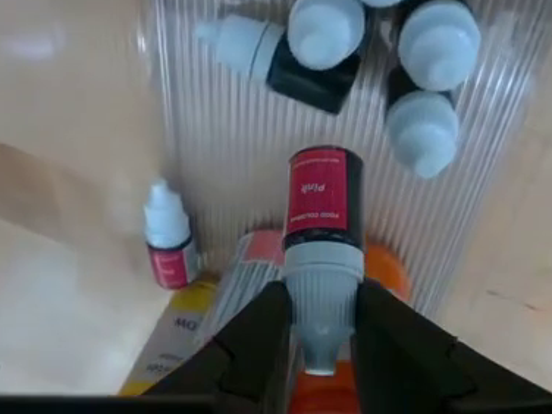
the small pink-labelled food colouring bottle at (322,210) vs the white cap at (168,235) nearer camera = small pink-labelled food colouring bottle
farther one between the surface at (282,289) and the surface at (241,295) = surface at (241,295)
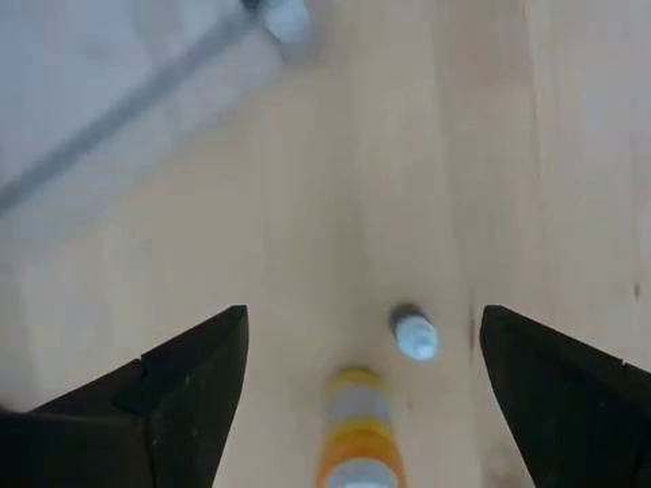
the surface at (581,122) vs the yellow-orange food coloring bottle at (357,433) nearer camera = yellow-orange food coloring bottle at (357,433)
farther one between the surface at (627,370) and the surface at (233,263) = surface at (233,263)
